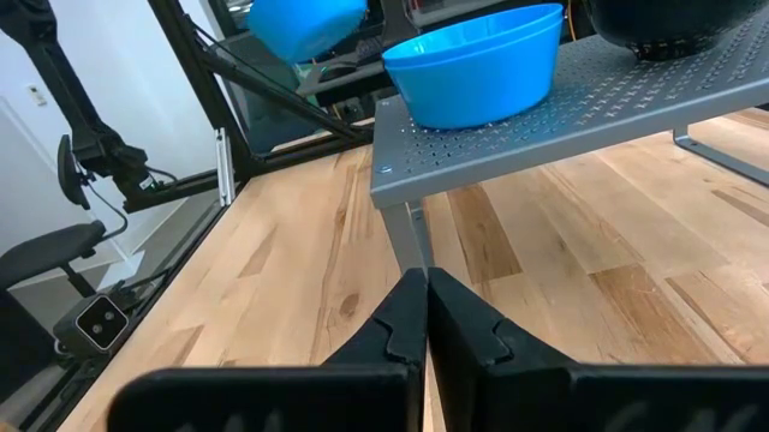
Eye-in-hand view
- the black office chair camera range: 1334 mm
